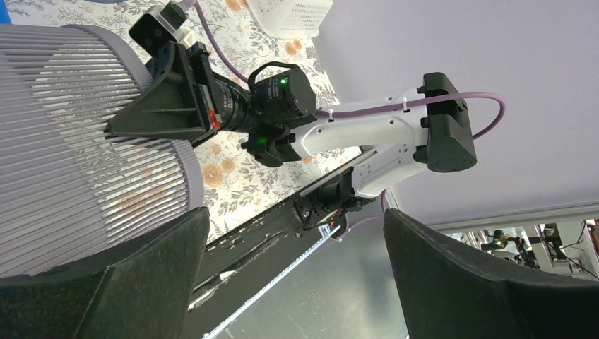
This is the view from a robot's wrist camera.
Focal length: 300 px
Quick one: point [224, 137] nearer the lens than point [508, 111]?
Yes.

Tell which is farther away: point [92, 259] or point [80, 311]. Use a full sentence.
Between point [92, 259] and point [80, 311], the greater distance from the camera belongs to point [92, 259].

In this picture, how far from the camera is point [42, 287] in inches? Use a full sentence.
The z-distance from the camera to point [42, 287] is 2.1 inches.

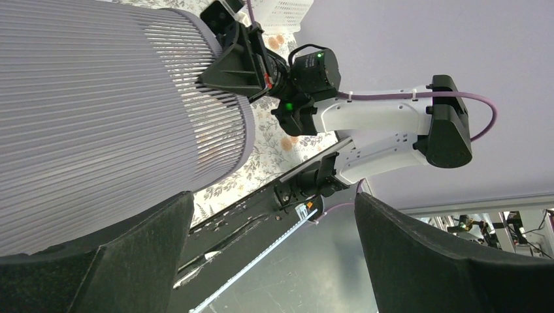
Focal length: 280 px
Quick one: point [108, 196] nearer the lens than point [423, 44]?
Yes.

Tell which is farther away: point [221, 104] or point [368, 38]. Use a full sentence.
Between point [221, 104] and point [368, 38], the greater distance from the camera belongs to point [368, 38].

In this picture, how far from the camera is point [248, 205] in inches? Use a full sentence.
The z-distance from the camera to point [248, 205] is 24.6 inches.

